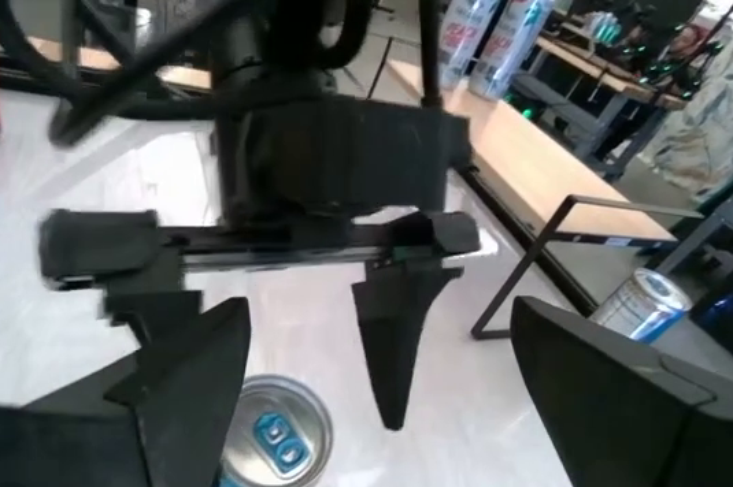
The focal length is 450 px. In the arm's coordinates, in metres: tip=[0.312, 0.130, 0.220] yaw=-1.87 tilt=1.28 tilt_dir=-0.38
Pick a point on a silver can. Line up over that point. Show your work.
Silver can: pixel (278, 442)
Going straight down, the gripper lands at: (308, 476)
Gap right in the picture ~ -0.012 m
Gap up in the picture ~ 0.010 m
Picture right, in the arm's axes = (cos(yaw), sin(yaw)) = (cos(-1.87), sin(-1.87)) = (-0.295, -0.956)
Picture up, in the arm's axes = (-sin(yaw), cos(yaw)) = (0.956, -0.295)
Move = gap right * picture right + gap up * picture up = -0.012 * (-0.295, -0.956) + 0.010 * (0.956, -0.295) = (0.013, 0.009) m
Goal = tip + move = (0.312, 0.130) + (0.013, 0.009) = (0.325, 0.139) m
Distance to move = sqrt(0.013**2 + 0.009**2) = 0.016 m
Lined up already (within 0.02 m)? 0.016 < 0.02, so yes
